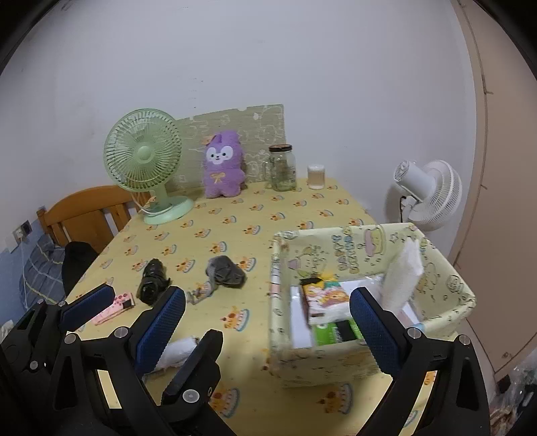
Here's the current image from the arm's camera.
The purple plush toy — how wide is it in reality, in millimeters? 128
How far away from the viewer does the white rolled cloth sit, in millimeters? 182
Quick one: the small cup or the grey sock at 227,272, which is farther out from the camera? small cup
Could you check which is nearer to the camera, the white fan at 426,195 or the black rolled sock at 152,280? black rolled sock
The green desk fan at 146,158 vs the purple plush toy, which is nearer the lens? green desk fan
